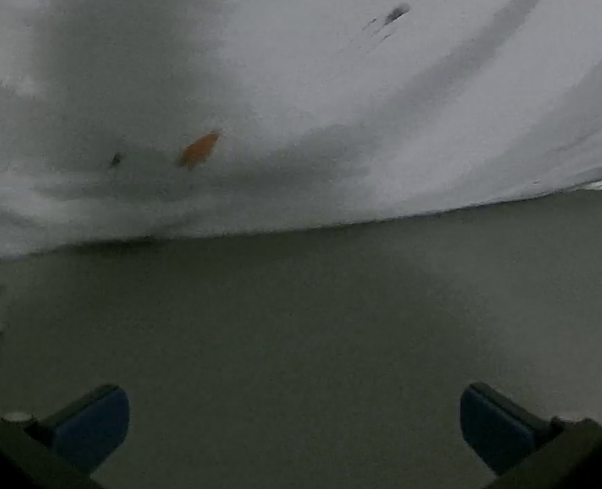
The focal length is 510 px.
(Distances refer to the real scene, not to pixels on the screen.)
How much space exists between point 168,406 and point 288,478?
0.483 ft

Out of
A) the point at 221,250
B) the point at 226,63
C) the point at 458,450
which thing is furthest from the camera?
the point at 221,250

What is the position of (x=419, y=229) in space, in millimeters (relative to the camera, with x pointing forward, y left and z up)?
(671, -157, 20)

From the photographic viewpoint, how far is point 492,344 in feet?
1.556

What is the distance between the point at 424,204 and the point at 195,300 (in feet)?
1.058

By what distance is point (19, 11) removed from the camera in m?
0.566

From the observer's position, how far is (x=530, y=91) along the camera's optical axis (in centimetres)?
57.9

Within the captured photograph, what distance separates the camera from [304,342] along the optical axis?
0.519 m

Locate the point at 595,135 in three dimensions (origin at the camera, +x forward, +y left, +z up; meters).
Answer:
(0.608, -0.400, 0.150)

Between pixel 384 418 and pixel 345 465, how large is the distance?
57 millimetres

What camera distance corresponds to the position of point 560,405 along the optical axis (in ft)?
1.296

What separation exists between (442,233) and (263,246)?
0.783 ft

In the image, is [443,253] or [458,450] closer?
[458,450]

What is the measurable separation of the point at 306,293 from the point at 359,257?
9.2 cm

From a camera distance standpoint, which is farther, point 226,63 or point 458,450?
point 226,63

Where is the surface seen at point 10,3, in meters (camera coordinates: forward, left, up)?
(0.560, 0.392, 0.329)

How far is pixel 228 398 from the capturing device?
0.465m

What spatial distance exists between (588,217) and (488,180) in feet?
0.516

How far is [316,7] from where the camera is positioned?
21.91 inches

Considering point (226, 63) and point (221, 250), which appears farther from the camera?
point (221, 250)

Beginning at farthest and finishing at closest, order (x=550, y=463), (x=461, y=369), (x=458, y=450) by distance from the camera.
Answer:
(x=461, y=369), (x=458, y=450), (x=550, y=463)

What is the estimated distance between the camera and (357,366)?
47.9 centimetres

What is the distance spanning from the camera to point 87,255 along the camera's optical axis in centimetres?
74.6
